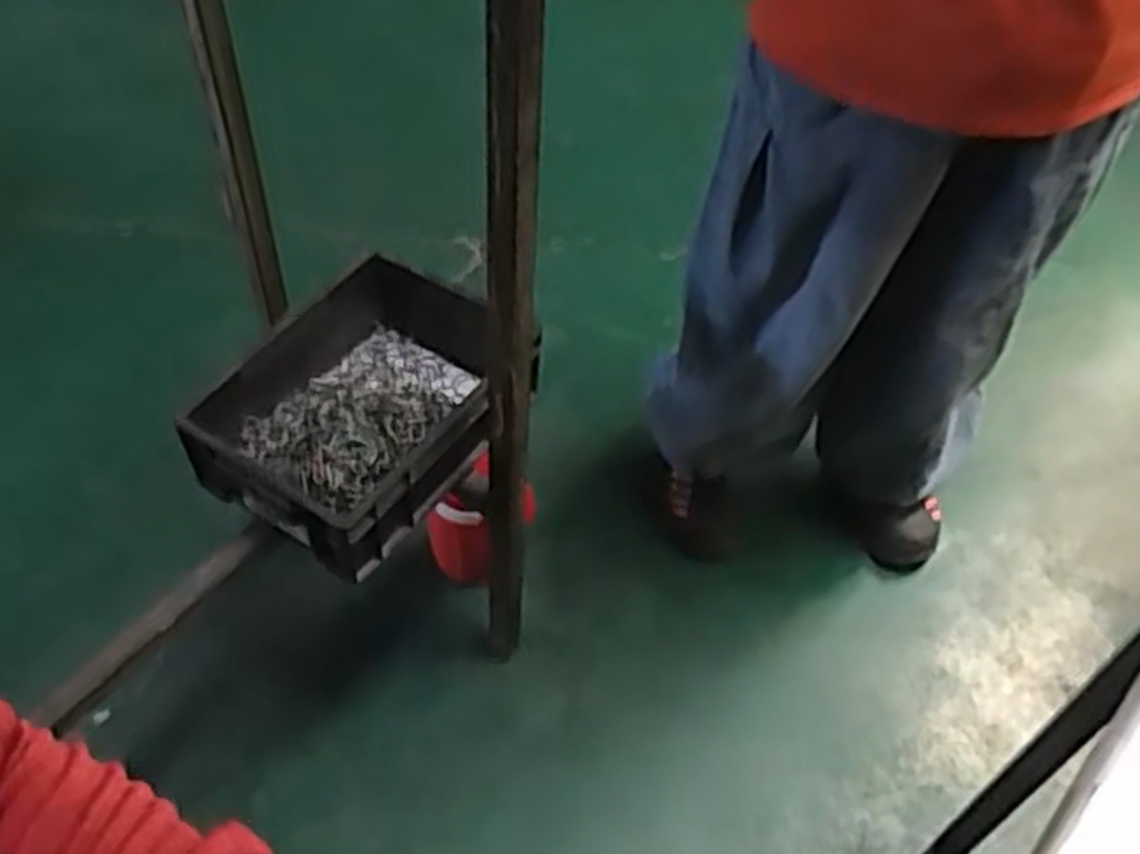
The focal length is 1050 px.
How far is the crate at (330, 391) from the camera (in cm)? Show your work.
Endpoints: (253, 518), (486, 303)
Physical span ≈ 35.6 cm
Span in the image = √((486 − 253)² + (518 − 303)²) = 317 px
Depth = focal length × physical span / span in the image = 1050 × 35.6 / 317 = 117.9 cm
